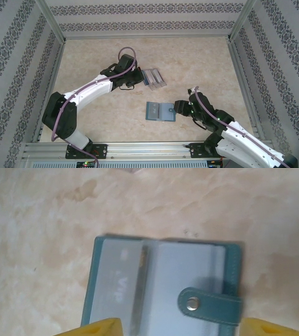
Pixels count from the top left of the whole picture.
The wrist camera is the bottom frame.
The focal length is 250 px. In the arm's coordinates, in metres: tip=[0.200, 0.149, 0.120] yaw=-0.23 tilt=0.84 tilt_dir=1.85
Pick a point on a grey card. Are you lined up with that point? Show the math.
Grey card: at (114, 290)
Spot straight below the gripper: (248, 314)
Offset right in the image ≈ -0.127 m
Offset up in the image ≈ 0.021 m
Image right, in the arm's axes = (cos(yaw), sin(yaw)) = (cos(-0.23), sin(-0.23)) = (0.974, -0.228)
Image up, in the arm's axes = (-sin(yaw), cos(yaw)) = (0.228, 0.974)
Move = offset right × image right + offset up × image up = -0.127 × (0.974, -0.228) + 0.021 × (0.228, 0.974) = (-0.119, 0.049) m
Target = tip + move = (0.200, 0.149) + (-0.119, 0.049) = (0.081, 0.198) m
Distance to move = √((-0.119)² + 0.049²) = 0.129 m
Lined up (within 0.02 m)? 0.129 ≥ 0.02, so no
